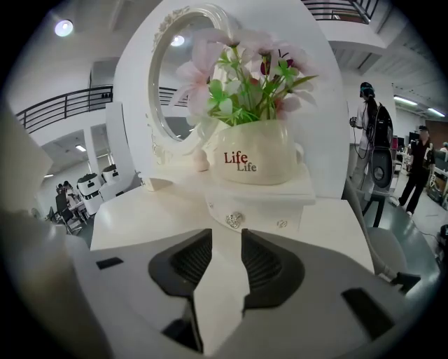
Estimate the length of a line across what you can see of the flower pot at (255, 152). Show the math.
True span ~ 7.2 cm
Opposite edges: (255, 121), (255, 184)
Apparent span = 184 - 121 = 63 px
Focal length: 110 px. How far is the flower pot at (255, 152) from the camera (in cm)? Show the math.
Distance from the camera = focal length * true span / apparent span = 110 * 7.2 / 63 = 12.6 cm
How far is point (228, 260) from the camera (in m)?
0.129
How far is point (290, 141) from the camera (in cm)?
11.2
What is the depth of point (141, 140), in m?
0.739
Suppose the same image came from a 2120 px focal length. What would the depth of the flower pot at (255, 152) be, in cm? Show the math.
Distance from the camera = focal length * true span / apparent span = 2120 * 7.2 / 63 = 242.3 cm
